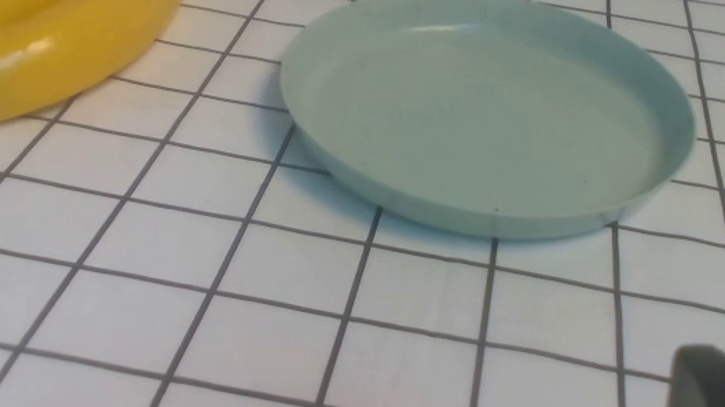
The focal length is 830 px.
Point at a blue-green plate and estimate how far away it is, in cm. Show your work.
Location: (475, 113)
Edge pixels: (280, 74), (688, 156)
Size in the image = √((688 − 280)² + (156 − 74)²) = 416 px
Real size ≈ 18.7 cm
Depth = focal length × real size ÷ size in the image = 830 × 18.7 ÷ 416 = 37.3 cm
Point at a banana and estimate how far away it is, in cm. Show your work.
Location: (51, 55)
Edge pixels: (60, 0), (108, 75)
Size in the image = √((108 − 60)² + (75 − 0)²) = 89 px
Real size ≈ 4.0 cm
Depth = focal length × real size ÷ size in the image = 830 × 4.0 ÷ 89 = 37.3 cm
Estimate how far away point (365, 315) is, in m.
0.31
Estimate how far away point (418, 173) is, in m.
0.37
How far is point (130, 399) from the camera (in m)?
0.27
